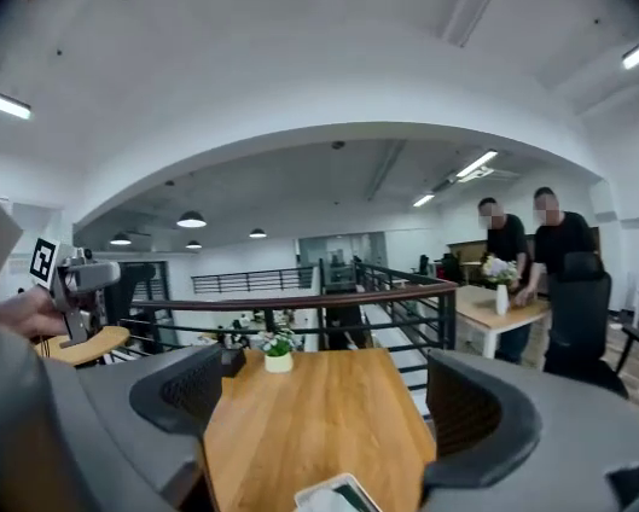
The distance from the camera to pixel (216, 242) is 6.64 m.
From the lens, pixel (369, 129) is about 1.18 m away.
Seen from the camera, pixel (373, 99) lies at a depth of 1.11 m.
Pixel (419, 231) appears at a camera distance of 6.09 m.
